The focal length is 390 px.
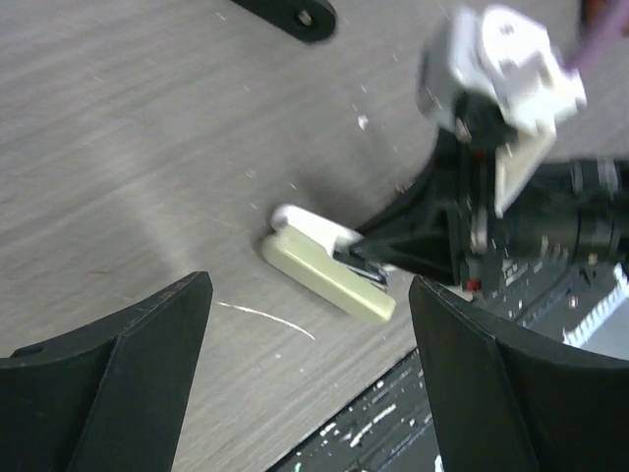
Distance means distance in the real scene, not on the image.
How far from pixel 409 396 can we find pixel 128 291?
0.796 ft

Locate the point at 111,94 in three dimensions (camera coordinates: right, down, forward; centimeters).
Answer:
(-13.1, -9.2, 24.7)

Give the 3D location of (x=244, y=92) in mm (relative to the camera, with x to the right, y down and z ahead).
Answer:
(-51, -105, 280)

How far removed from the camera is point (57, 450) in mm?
65

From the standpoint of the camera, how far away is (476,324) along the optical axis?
9.3 centimetres

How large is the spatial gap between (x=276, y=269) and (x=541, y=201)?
0.177 metres

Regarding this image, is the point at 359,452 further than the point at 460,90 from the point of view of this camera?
Yes

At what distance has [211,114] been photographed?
271 mm

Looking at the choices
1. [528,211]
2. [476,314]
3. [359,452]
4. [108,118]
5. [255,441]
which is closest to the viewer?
[476,314]

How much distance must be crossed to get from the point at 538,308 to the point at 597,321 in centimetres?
9.6

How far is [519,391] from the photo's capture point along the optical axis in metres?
0.071

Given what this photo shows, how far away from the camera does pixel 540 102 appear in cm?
11.5

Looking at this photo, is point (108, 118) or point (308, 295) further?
point (308, 295)

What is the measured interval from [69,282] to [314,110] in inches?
8.19

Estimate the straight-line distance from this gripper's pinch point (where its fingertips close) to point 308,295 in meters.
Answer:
0.151

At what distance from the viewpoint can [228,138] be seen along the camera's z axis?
276 mm

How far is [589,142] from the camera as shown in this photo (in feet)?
1.416

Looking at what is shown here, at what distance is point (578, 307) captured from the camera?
415 mm

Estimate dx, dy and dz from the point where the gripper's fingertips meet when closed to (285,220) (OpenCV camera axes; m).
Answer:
(-0.018, -0.028, 0.115)

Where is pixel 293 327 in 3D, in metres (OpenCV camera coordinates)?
(-0.016, 0.069, 0.293)

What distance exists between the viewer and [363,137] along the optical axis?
31.8cm

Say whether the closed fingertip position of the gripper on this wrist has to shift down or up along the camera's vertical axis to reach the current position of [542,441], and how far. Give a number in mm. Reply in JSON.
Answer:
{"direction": "down", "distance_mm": 19}

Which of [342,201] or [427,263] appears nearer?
[427,263]

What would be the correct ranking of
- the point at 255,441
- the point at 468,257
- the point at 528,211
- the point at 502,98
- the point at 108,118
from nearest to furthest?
the point at 502,98, the point at 528,211, the point at 468,257, the point at 108,118, the point at 255,441

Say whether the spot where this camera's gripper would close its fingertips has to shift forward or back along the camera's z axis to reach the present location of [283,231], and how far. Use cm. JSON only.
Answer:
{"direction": "forward", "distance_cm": 11.2}

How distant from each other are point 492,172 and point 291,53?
192 millimetres

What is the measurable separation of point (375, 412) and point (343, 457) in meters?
0.044
